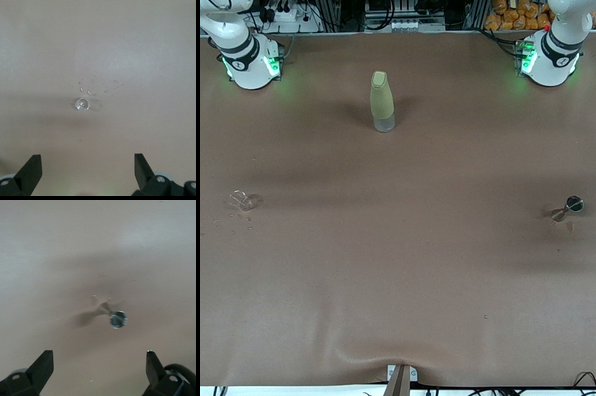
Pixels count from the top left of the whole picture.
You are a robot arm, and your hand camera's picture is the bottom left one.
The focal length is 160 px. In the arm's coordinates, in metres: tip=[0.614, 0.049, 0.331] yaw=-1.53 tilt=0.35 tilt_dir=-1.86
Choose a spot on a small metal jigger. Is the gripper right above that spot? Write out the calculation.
Small metal jigger: pixel (117, 318)
Spot straight below the gripper: (69, 299)
Gap right in the image ≈ 0.113 m
Gap up in the image ≈ -0.041 m
Image right, in the arm's axes = (cos(yaw), sin(yaw)) = (cos(-1.53), sin(-1.53)) = (0.041, -0.999)
Image up, in the arm's axes = (-sin(yaw), cos(yaw)) = (0.999, 0.041)
Move = gap right × image right + gap up × image up = 0.113 × (0.041, -0.999) + (-0.041) × (0.999, 0.041) = (-0.036, -0.115) m
Goal = tip + move = (0.614, 0.049) + (-0.036, -0.115) = (0.578, -0.066) m
Length of the move = √((-0.036)² + (-0.115)²) = 0.121 m
Lined up (within 0.02 m)? 0.121 ≥ 0.02, so no
